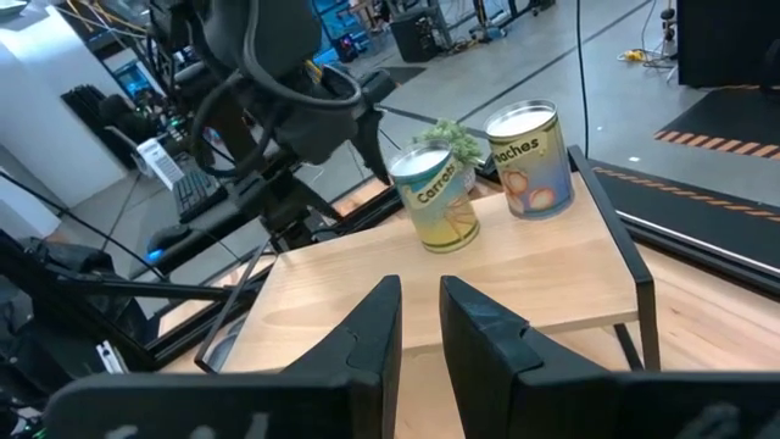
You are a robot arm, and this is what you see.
Would moving the gripper 21 centimeters in its pointing direction leave it still before the gold-sided can near (427, 172)? Reply YES or NO.
YES.

Give the lateral move that would center the gripper on the gold-sided can near (427, 172). Report lengths in centimetres.
Right by 2.6 centimeters.

